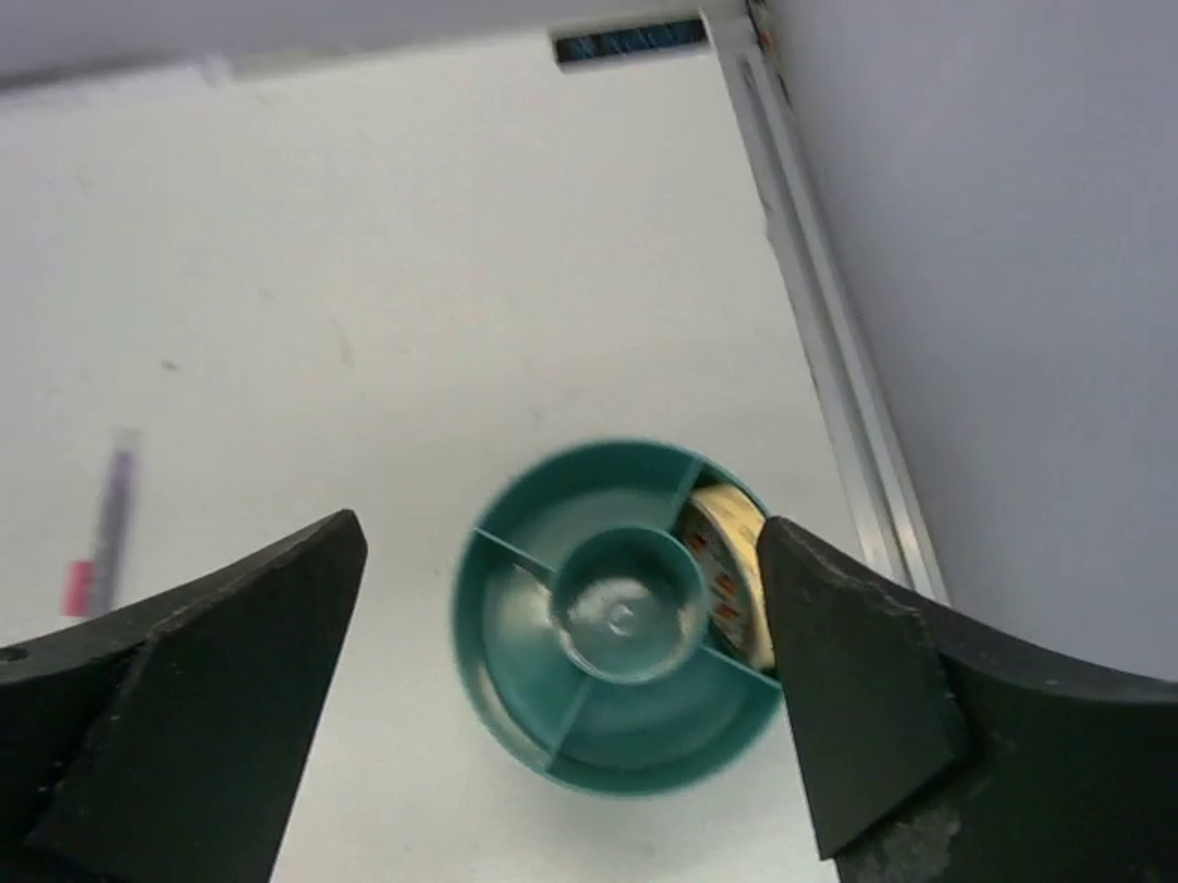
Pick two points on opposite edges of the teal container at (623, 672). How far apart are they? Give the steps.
True span ≈ 14.9 cm
Opposite edges: (587, 446), (634, 794)
Apparent span = √((634 − 587)² + (794 − 446)²) = 351 px
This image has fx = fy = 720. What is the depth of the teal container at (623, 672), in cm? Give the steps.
Depth = focal length × true span ÷ apparent span = 720 × 14.9 ÷ 351 = 30.6 cm
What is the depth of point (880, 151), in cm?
42.3
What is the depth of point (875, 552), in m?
0.409
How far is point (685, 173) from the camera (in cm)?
48.1
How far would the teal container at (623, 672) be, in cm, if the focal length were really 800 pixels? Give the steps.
Depth = focal length × true span ÷ apparent span = 800 × 14.9 ÷ 351 = 34.0 cm
